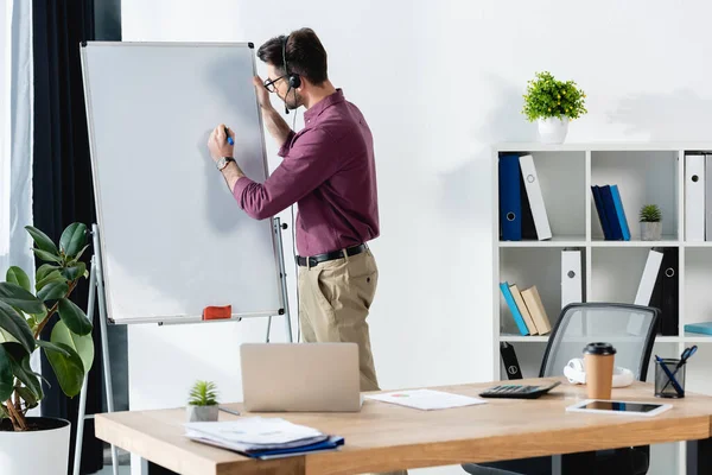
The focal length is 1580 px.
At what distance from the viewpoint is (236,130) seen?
5535 mm

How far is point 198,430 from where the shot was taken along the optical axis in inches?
116

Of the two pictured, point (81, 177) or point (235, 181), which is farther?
point (81, 177)

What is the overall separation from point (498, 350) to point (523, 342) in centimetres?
57

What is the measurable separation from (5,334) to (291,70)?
1.38 meters

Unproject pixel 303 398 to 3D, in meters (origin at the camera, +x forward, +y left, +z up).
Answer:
(3.41, 0.11, -0.35)

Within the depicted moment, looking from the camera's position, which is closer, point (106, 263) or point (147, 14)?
point (106, 263)

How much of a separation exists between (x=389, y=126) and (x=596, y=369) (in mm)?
3379

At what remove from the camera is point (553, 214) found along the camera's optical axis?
6.87 meters

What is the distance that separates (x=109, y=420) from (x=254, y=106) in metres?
2.44

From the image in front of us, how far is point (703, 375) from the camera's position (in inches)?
271

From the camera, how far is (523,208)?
659cm

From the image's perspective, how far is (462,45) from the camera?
6.94m

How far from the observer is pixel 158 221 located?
542cm

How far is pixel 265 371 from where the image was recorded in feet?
11.1

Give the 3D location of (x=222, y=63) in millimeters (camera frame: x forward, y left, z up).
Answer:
(5568, 469, 611)

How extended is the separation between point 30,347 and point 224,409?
1.87 m

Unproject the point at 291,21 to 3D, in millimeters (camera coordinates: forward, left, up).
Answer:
(6946, 284, 944)

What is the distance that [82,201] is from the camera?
720 cm

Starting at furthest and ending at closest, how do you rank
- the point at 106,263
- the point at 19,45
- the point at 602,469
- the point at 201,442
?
the point at 19,45
the point at 106,263
the point at 602,469
the point at 201,442

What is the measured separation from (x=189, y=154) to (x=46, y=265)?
2.44 ft

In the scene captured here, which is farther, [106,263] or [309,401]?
[106,263]

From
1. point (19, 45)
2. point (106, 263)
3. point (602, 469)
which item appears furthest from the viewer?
point (19, 45)
